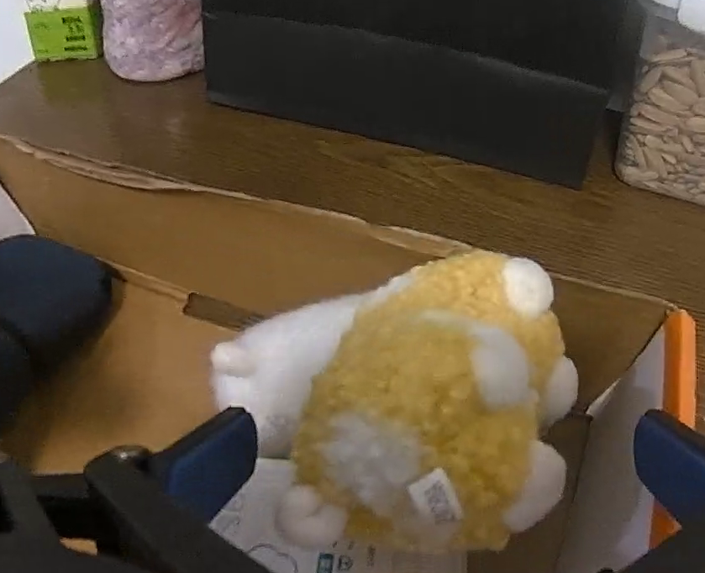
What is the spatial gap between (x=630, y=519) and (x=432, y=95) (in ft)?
0.85

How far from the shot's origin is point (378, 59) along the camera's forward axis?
1.124 ft

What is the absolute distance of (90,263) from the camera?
10.51 inches

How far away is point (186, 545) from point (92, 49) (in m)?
0.51

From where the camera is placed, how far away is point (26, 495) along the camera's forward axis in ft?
0.25

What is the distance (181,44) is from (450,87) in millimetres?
215

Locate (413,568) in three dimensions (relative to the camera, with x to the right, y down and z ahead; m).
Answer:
(0.014, 0.073, 0.150)

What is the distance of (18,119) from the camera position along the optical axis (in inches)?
16.65

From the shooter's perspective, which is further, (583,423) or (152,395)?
(152,395)

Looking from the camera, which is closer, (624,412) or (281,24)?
(624,412)

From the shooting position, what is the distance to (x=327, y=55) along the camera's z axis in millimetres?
355

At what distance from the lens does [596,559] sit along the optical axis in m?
0.16

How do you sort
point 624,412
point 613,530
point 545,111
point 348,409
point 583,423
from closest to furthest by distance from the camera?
point 348,409
point 613,530
point 624,412
point 583,423
point 545,111

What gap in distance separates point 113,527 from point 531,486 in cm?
8.6

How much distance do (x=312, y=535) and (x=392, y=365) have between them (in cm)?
4.1

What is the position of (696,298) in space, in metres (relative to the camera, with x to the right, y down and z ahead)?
(0.168, 0.007, 0.275)

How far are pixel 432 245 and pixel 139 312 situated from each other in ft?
0.48

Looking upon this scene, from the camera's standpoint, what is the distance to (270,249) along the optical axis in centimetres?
23.5

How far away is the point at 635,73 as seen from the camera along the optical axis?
295mm

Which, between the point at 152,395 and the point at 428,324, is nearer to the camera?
the point at 428,324

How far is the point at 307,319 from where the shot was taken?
202 mm

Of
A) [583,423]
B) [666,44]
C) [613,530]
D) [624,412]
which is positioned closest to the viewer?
[613,530]

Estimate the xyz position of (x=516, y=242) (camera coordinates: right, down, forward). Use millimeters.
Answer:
(83, -22, 310)
